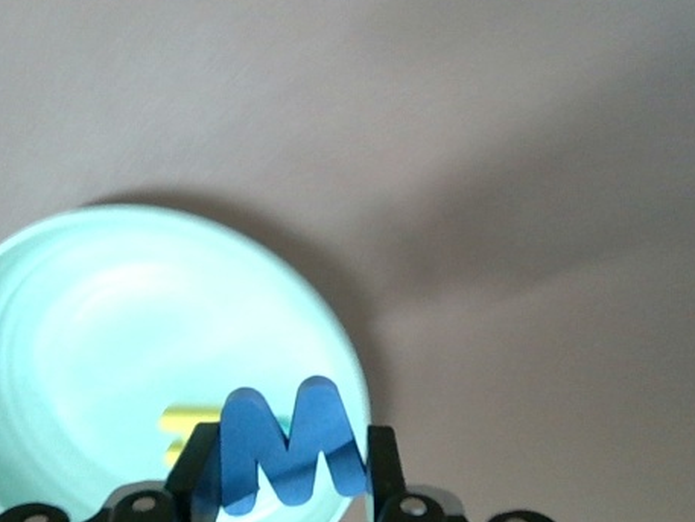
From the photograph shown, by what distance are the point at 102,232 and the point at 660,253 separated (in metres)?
0.240

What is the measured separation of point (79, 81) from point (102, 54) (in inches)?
0.62

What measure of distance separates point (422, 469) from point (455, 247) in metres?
0.116

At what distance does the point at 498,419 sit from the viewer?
28.4cm

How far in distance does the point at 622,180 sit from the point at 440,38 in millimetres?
95

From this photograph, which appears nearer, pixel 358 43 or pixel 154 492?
pixel 154 492

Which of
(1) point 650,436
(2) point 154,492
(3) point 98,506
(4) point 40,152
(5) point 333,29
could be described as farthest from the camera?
(3) point 98,506

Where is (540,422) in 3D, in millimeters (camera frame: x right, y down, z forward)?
(92, 77, 283)

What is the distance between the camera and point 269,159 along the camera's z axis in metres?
0.250

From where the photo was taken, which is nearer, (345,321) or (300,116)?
(300,116)

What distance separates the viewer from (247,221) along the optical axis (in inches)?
10.23

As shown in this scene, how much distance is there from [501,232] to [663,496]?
160 mm

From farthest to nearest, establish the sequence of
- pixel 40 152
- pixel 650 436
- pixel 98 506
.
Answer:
pixel 98 506, pixel 650 436, pixel 40 152

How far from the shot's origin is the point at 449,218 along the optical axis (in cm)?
25.4

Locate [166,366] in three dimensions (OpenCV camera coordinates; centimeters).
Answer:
(-8.7, 5.0, 28.1)

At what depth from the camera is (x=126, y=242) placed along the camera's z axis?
0.257 m

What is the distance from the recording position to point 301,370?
0.277 m

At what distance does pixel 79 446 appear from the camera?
298mm

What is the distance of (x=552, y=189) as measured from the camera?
24.8 cm

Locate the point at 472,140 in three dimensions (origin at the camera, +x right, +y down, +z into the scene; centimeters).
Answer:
(5.1, -5.0, 24.3)

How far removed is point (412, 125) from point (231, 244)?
0.089 m

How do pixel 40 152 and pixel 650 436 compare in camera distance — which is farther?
pixel 650 436

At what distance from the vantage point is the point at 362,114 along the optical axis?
0.795 feet
